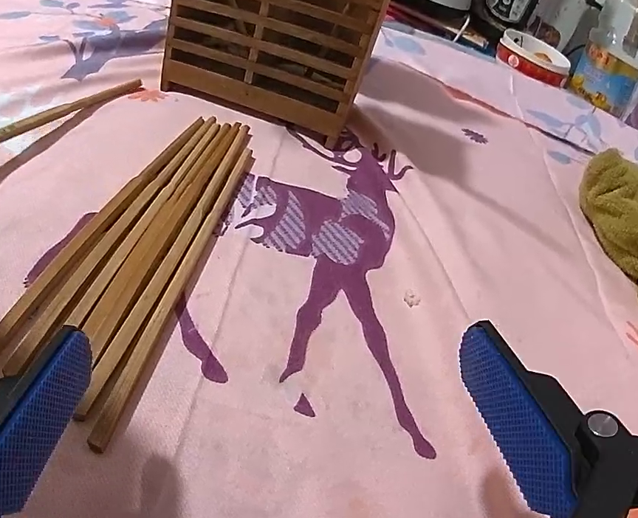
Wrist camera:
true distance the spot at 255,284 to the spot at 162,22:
357 millimetres
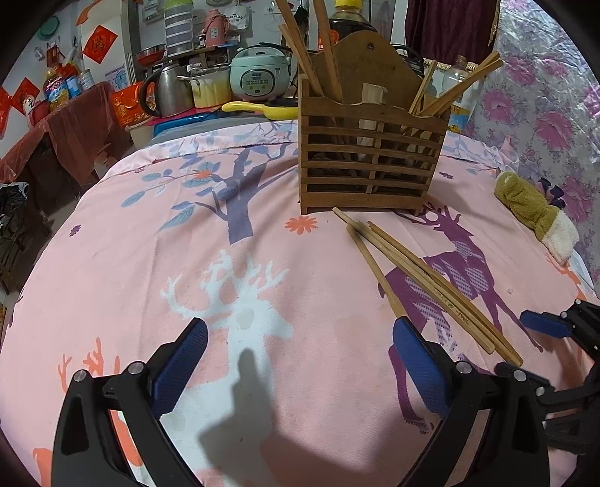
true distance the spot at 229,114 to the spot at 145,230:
568 millimetres
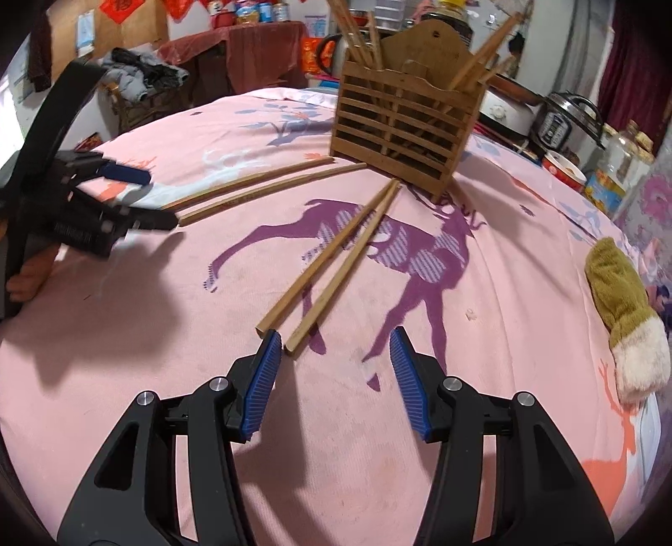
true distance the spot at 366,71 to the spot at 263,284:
228 millimetres
